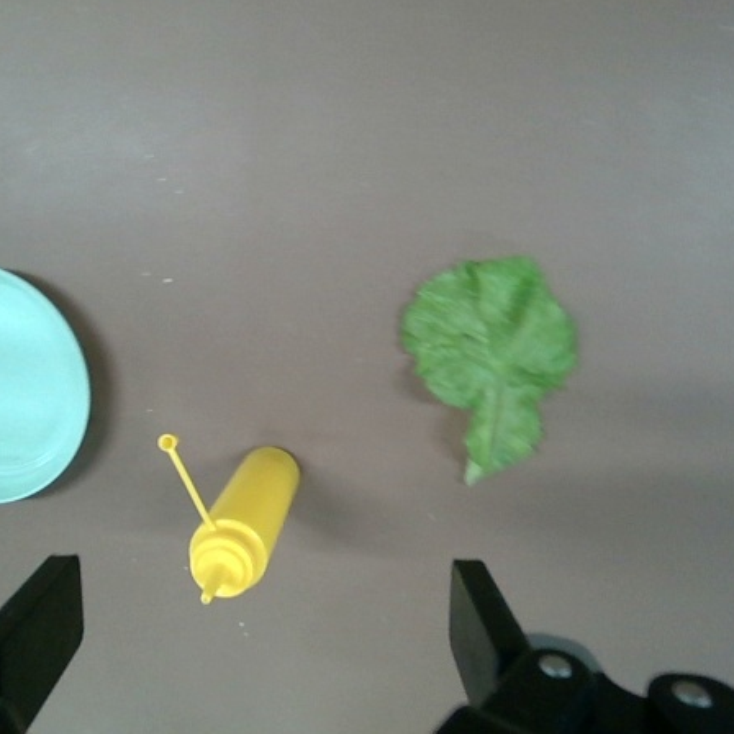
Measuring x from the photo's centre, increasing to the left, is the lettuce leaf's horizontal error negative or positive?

negative

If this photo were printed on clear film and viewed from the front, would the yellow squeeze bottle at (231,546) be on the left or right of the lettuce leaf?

left

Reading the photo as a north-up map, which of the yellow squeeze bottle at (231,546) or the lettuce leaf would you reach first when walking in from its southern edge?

the yellow squeeze bottle

